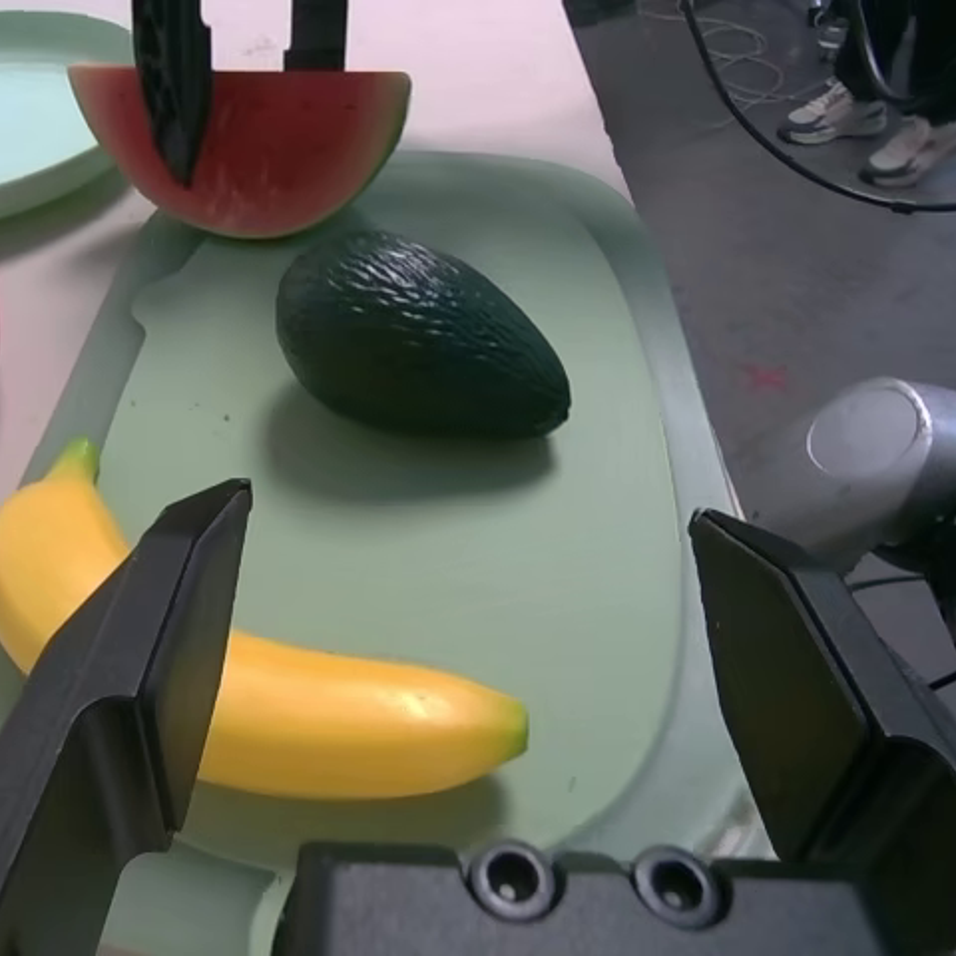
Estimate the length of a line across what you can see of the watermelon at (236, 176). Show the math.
Physical span ≈ 6.0 cm
Edge pixels: (235, 235), (240, 72)
Span in the image = sqrt((240 - 235)^2 + (235 - 72)^2) = 163 px
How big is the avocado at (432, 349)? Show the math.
Physical span ≈ 9.4 cm
Edge pixels: (279, 290), (568, 401)
Span in the image = sqrt((568 - 279)^2 + (401 - 290)^2) = 310 px
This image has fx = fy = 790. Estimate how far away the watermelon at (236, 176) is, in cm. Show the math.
Distance = focal length * physical span / span in the image = 790 * 6.0 / 163 = 29.1 cm
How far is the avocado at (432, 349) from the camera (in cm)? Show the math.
Distance = focal length * physical span / span in the image = 790 * 9.4 / 310 = 24.0 cm
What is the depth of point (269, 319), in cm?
30.9
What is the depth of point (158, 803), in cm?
8.7
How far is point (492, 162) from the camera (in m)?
0.38
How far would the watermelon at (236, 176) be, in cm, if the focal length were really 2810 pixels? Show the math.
Distance = focal length * physical span / span in the image = 2810 * 6.0 / 163 = 103.4 cm
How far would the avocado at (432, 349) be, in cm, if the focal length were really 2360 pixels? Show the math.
Distance = focal length * physical span / span in the image = 2360 * 9.4 / 310 = 71.6 cm
